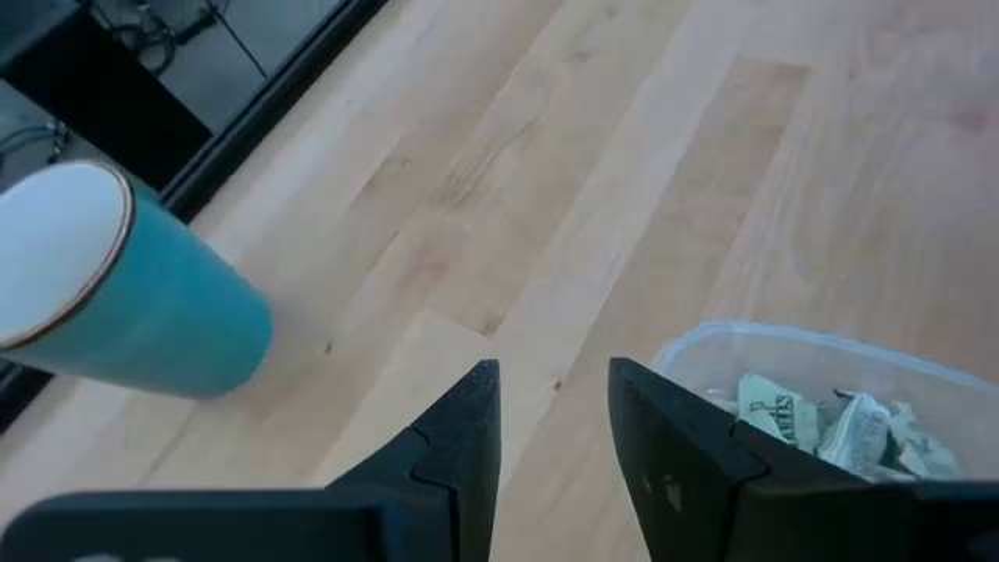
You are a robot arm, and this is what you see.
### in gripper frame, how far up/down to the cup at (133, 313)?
down by 1.3in

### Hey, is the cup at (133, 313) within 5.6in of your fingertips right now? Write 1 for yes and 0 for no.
0

